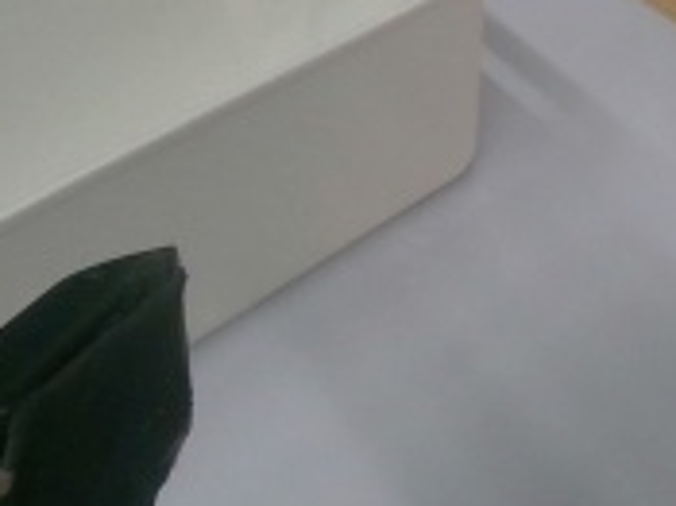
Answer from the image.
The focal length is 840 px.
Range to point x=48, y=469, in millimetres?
66mm.
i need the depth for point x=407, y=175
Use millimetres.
277mm.
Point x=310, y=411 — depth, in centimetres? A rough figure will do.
26cm.
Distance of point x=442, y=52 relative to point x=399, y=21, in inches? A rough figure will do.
1in.
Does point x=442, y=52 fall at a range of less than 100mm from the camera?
No.
